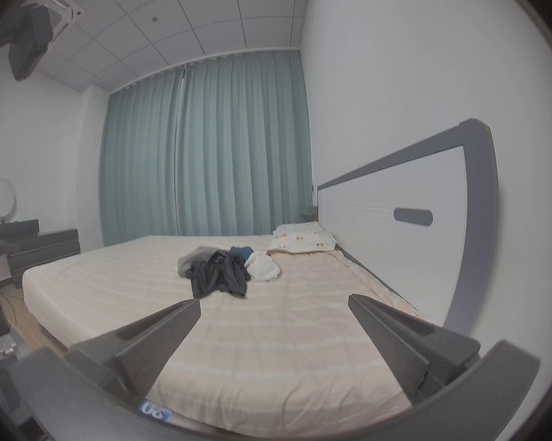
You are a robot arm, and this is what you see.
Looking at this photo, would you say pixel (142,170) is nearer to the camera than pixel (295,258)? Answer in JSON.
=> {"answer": false}
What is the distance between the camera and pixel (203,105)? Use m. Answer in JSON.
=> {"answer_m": 1.75}
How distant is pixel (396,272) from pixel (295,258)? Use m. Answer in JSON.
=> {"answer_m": 0.54}
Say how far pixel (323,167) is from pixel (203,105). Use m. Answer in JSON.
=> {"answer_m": 1.74}
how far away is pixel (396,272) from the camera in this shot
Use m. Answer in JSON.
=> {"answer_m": 0.43}
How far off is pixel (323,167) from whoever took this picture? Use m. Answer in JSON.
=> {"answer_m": 1.35}
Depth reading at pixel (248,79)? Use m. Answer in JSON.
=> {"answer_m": 1.72}
